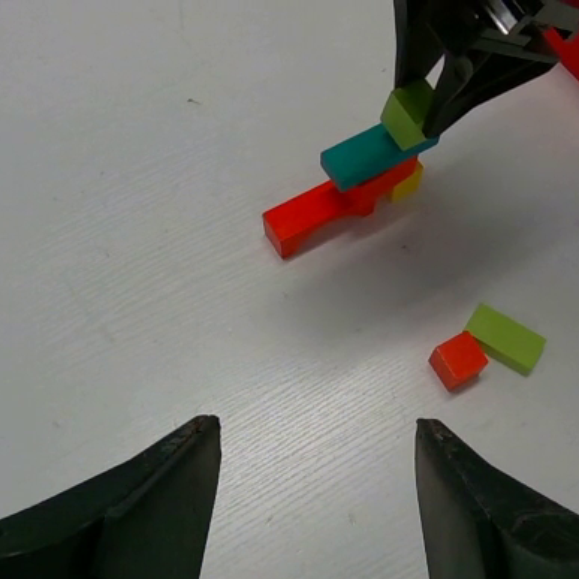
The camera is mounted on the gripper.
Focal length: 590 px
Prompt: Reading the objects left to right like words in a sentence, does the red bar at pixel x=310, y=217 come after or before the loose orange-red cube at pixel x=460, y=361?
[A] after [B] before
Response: B

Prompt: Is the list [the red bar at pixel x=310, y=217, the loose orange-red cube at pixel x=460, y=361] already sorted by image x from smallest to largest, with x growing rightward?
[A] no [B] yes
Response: B

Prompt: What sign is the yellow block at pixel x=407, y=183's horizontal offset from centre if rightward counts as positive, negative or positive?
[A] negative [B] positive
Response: B

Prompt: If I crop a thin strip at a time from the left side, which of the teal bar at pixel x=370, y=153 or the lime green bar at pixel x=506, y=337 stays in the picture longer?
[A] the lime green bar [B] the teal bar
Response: A

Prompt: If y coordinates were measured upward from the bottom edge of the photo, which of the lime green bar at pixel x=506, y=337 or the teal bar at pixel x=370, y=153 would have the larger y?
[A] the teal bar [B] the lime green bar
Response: A

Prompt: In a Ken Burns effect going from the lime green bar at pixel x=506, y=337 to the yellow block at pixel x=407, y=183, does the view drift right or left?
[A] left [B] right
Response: A

